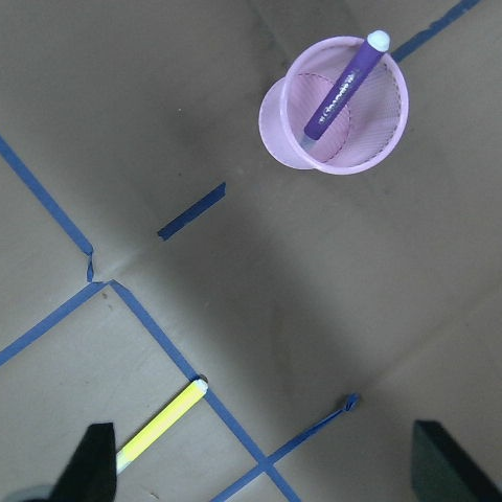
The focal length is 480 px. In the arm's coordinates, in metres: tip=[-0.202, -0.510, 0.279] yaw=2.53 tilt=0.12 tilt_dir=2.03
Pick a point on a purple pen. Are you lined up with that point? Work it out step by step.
Purple pen: pixel (373, 47)
Going straight down, the gripper lands at: (208, 267)
Error right in the image ≈ 0.101 m
Error up in the image ≈ 0.161 m
Image right, in the arm's axes = (cos(yaw), sin(yaw)) = (cos(2.53), sin(2.53)) = (-0.819, 0.574)
Image up, in the arm's axes = (-sin(yaw), cos(yaw)) = (-0.574, -0.819)
Move = error right × image right + error up × image up = 0.101 × (-0.819, 0.574) + 0.161 × (-0.574, -0.819) = (-0.175, -0.074) m
New position = tip + move = (-0.202, -0.510) + (-0.175, -0.074) = (-0.377, -0.584) m
Distance to move = √((-0.175)² + (-0.074)²) = 0.190 m
Lined up (within 0.02 m)? 0.190 ≥ 0.02, so no
